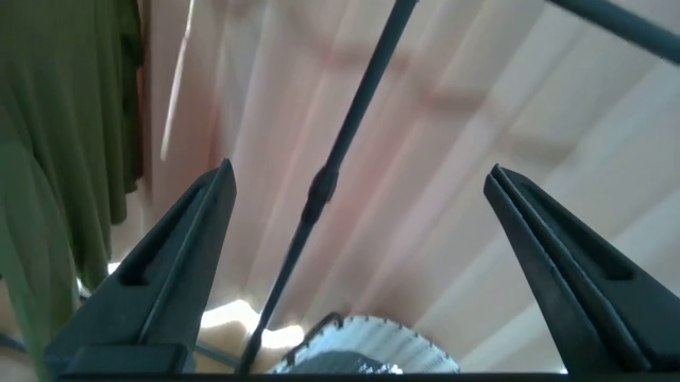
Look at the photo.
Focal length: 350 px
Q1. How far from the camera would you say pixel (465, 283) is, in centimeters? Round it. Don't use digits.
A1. eighty-one centimetres

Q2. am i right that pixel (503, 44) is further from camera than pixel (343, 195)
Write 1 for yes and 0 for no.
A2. 0

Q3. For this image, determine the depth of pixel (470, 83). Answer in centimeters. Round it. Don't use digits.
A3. fifty-two centimetres

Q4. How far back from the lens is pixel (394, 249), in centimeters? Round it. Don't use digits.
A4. seventy-seven centimetres

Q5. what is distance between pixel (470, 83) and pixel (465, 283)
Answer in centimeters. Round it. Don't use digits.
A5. forty-nine centimetres

